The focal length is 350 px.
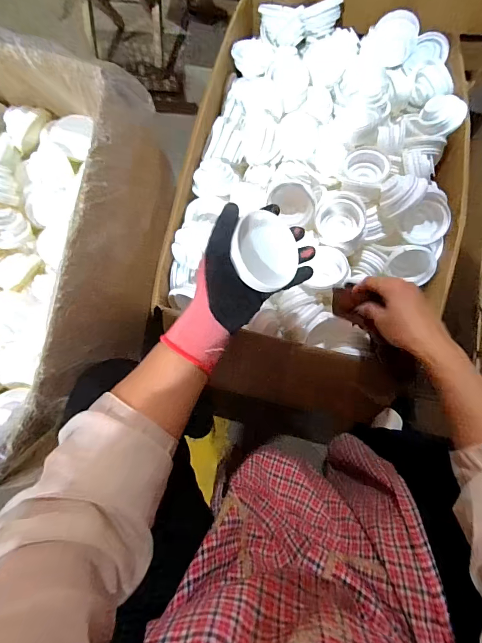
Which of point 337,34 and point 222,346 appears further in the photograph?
point 337,34

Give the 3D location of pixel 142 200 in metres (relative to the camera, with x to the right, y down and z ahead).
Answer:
(-0.162, -0.202, 0.573)

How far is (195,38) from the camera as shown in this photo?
100.4 centimetres

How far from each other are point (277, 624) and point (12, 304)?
56.3 centimetres

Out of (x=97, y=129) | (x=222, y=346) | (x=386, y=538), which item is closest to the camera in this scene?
(x=222, y=346)

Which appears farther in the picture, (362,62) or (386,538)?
(362,62)

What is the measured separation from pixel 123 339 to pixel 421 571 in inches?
19.03

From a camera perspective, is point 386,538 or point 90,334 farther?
point 90,334

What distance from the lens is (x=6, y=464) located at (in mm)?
437

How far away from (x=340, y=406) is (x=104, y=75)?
2.477ft

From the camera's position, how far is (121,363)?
44.6cm

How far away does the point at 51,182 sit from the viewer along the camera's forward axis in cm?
61.5

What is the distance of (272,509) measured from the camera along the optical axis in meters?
0.510

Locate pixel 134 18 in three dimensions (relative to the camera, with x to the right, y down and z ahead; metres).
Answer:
(-0.328, -0.932, 1.022)

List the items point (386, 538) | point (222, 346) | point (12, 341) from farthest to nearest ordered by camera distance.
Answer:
point (12, 341)
point (386, 538)
point (222, 346)

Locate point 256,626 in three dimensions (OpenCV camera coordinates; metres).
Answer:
(0.013, 0.240, 0.297)

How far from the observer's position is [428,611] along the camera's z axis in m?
0.381

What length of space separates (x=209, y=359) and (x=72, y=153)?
50.2 cm

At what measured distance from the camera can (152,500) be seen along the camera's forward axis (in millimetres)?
339

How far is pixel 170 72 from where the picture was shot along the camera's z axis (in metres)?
1.002

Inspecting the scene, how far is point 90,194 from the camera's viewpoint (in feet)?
1.625

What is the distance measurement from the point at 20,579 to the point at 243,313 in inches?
10.42

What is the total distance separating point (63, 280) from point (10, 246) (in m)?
0.256
